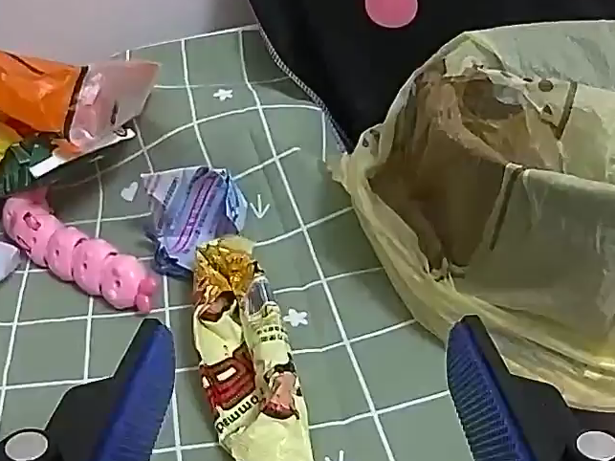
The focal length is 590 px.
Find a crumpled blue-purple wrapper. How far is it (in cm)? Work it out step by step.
Pixel: (195, 216)
Edges: (146, 230), (247, 207)
Apparent size = sqrt((247 - 146)^2 + (230 - 207)^2) = 104 px
Physical size: about 6.8 cm
Depth = focal length * physical size / apparent size = 590 * 6.8 / 104 = 38.6 cm
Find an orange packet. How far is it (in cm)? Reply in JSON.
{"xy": [23, 92], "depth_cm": 32.1}
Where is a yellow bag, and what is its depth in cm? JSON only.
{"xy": [587, 202], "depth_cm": 21.8}
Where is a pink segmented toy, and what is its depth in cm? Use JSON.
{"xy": [80, 254], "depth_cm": 33.7}
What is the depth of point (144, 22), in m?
0.48
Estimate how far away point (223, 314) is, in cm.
30.6
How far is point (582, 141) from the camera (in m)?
0.29
